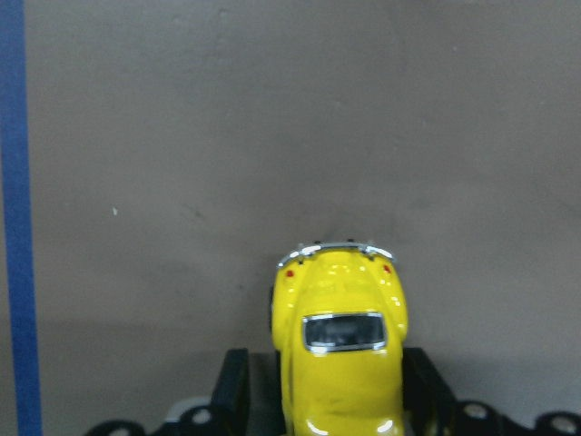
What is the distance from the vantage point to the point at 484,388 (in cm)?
17.3

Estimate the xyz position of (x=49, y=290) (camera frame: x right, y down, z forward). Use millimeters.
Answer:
(-94, 28, 163)

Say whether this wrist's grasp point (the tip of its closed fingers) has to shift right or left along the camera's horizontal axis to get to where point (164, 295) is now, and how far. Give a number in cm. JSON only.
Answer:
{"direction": "left", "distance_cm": 6.1}

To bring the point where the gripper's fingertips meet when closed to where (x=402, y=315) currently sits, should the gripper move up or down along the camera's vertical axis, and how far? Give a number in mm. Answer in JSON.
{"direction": "up", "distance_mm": 26}

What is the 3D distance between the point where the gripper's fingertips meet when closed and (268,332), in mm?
26

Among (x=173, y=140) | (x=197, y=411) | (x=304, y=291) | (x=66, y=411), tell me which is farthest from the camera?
(x=66, y=411)

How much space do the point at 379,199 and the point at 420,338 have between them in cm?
5.9

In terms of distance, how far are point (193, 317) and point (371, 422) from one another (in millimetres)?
78

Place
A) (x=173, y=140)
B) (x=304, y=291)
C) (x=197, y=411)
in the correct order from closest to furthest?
1. (x=197, y=411)
2. (x=304, y=291)
3. (x=173, y=140)

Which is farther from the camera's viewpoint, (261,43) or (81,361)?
(81,361)

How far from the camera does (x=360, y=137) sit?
15.4cm

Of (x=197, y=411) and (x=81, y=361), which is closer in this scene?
(x=197, y=411)

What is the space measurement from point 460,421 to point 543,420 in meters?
0.020

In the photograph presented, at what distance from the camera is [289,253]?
16.1 cm

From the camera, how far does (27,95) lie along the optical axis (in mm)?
150

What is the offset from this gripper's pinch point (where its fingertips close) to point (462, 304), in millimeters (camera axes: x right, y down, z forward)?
(55, -24, 6)

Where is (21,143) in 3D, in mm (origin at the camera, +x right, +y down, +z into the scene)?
(-98, -27, 153)

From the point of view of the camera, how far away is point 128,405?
17.3cm

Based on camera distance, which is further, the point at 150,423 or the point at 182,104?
the point at 150,423

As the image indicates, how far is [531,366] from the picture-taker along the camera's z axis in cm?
17.2

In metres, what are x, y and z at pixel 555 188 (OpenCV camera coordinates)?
(0.099, -0.011, 0.158)

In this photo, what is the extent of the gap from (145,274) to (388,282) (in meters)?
0.091

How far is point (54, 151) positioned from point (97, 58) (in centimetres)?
3.7

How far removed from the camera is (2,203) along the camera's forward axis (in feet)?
0.514

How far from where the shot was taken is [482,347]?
0.170 metres

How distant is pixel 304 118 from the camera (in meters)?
0.152

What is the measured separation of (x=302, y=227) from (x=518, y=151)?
0.084 metres
